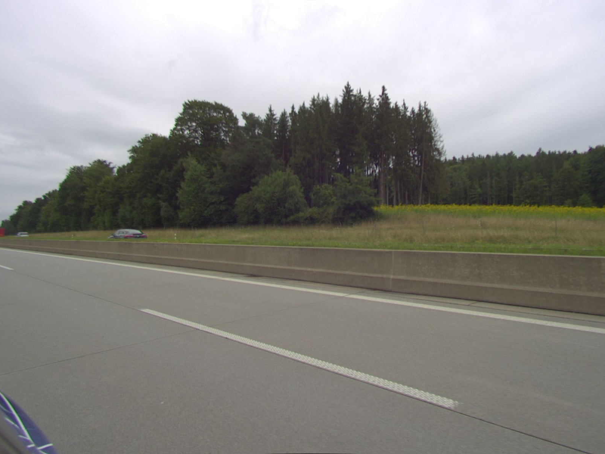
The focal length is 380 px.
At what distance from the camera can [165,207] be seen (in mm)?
79864

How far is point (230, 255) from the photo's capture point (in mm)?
13817

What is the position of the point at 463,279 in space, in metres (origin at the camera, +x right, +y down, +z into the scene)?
(3.42, 1.09, 7.95)

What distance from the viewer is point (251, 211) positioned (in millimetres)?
64415

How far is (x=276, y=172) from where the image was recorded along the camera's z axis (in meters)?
74.5

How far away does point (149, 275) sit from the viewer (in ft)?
42.8

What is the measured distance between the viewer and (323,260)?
1070cm

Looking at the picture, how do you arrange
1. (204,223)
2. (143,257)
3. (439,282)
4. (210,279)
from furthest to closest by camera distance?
(204,223) > (143,257) > (210,279) > (439,282)

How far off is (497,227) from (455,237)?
8.19m

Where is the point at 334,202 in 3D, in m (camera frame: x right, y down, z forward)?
(4.77, -3.51, 56.76)

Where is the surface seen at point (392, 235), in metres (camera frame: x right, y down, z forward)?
(8.40, 0.73, 35.00)

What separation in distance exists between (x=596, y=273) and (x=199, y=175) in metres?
73.0

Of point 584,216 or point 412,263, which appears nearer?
point 412,263

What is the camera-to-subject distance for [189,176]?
7358 centimetres

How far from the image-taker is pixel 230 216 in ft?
231

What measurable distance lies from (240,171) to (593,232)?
53644mm

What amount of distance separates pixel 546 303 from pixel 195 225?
72857 mm

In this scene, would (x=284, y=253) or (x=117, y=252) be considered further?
(x=117, y=252)

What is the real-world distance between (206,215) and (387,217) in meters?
36.1

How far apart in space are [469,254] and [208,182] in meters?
68.3

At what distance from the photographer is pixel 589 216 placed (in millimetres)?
39252

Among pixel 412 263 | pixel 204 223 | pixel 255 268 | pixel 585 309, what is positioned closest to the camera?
pixel 585 309

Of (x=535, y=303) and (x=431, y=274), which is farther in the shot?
(x=431, y=274)
